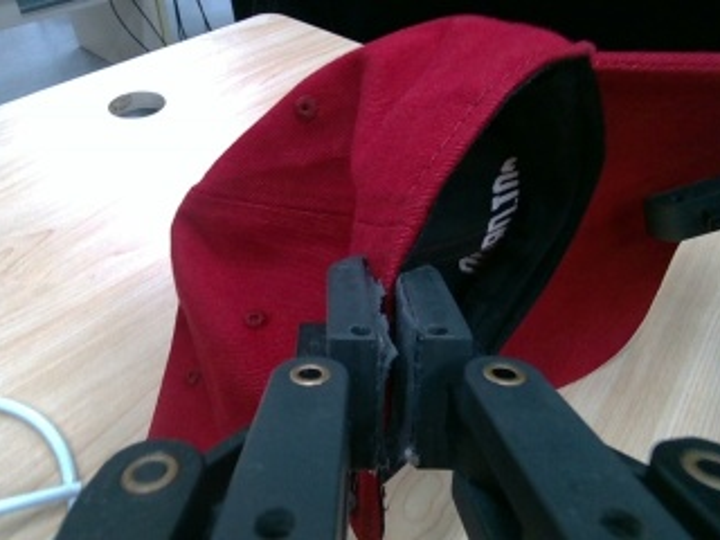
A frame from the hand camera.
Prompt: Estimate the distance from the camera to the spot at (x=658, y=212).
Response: Roughly 0.197 m.

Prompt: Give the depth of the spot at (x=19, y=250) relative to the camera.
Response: Roughly 0.292 m.

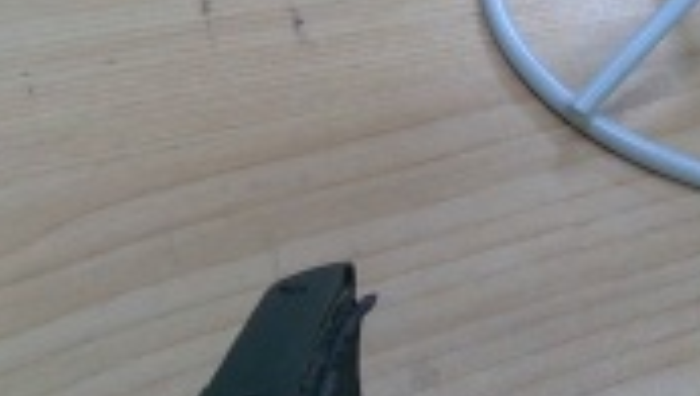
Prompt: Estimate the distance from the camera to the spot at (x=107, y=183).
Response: Roughly 0.193 m.

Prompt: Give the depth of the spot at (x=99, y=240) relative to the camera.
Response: Roughly 0.184 m.

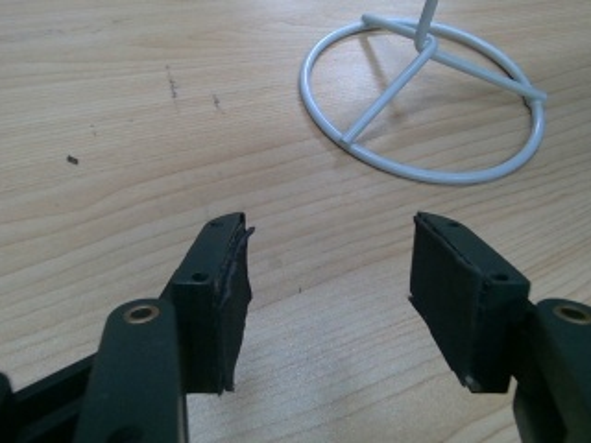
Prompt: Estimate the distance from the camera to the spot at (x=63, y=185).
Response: Roughly 0.178 m.

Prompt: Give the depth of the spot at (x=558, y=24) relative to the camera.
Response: Roughly 0.284 m.

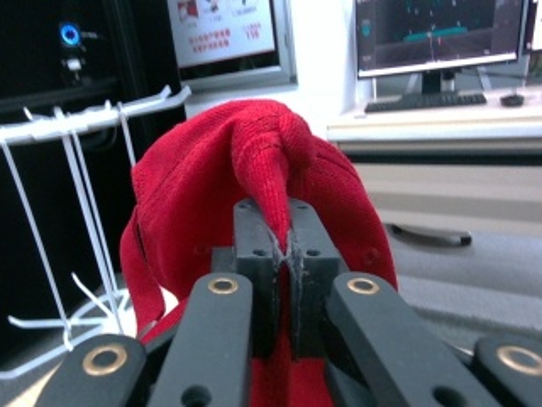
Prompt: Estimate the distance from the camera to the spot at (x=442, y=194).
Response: Roughly 1.362 m.

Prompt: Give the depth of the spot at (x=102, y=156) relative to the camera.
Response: Roughly 1.411 m.

